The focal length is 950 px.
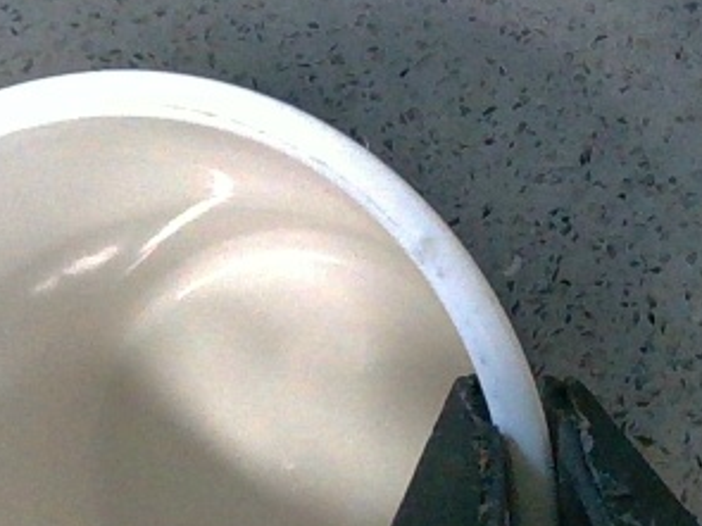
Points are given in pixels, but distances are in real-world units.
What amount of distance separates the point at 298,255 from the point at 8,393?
0.160 feet

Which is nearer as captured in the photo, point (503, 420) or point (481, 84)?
point (503, 420)

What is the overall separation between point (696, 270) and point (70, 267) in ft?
0.397

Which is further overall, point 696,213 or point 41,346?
point 696,213

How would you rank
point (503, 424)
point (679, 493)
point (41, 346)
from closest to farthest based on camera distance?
point (503, 424) → point (41, 346) → point (679, 493)

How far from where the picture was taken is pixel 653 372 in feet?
0.615

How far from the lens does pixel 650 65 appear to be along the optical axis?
0.649 ft

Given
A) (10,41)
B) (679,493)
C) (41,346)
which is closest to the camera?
(41,346)

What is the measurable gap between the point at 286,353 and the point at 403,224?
0.073 metres

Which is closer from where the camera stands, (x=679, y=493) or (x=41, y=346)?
(x=41, y=346)

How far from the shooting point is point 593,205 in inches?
7.63

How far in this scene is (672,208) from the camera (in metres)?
0.192

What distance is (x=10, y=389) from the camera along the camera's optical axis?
0.478ft

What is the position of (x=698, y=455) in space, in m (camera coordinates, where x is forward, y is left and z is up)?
(0.184, -0.068, -0.037)

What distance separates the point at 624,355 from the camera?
0.618 feet

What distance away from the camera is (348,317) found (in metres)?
0.160

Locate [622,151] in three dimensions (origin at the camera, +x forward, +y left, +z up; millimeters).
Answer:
(195, -57, 24)

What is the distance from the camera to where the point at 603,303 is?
0.191 metres

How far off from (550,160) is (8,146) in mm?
122

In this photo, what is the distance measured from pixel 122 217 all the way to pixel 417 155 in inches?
3.01

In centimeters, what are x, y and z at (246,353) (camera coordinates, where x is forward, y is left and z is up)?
(16.3, 1.7, -1.5)

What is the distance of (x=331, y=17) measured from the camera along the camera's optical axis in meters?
0.205

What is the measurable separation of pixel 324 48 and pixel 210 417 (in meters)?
0.085
